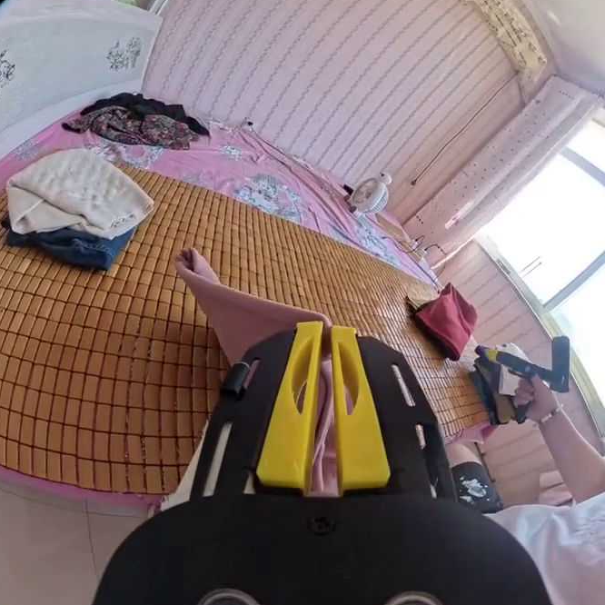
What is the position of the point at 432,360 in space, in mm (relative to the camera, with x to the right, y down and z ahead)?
(556, 243, 982)

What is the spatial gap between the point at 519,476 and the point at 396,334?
191.8cm

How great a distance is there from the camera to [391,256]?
1566 mm

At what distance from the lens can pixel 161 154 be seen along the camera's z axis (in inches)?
37.34

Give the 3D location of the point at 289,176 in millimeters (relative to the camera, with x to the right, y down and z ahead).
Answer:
(-99, -811, 1555)

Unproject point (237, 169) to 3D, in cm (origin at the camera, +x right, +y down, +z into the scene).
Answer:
(-35.0, -69.4, 123.2)

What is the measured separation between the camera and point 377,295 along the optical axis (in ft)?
3.56

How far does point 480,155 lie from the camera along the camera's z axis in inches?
83.26

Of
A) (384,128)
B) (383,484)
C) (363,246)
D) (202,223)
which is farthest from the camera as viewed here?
(384,128)

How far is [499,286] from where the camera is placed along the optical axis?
1962 millimetres

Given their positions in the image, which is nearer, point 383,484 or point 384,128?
point 383,484

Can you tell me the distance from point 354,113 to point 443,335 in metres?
2.01

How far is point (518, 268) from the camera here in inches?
74.61

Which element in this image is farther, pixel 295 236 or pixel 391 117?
pixel 391 117

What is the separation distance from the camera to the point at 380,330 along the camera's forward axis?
0.91 m

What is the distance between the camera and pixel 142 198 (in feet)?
1.94

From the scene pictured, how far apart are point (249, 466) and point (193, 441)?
0.40 metres

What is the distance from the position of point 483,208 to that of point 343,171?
145.0 cm

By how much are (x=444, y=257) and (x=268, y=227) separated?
2093mm

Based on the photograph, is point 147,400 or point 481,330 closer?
point 147,400

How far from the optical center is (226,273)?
687mm

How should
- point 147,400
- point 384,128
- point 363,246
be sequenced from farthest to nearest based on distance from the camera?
1. point 384,128
2. point 363,246
3. point 147,400

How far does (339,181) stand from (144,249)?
1.98 meters
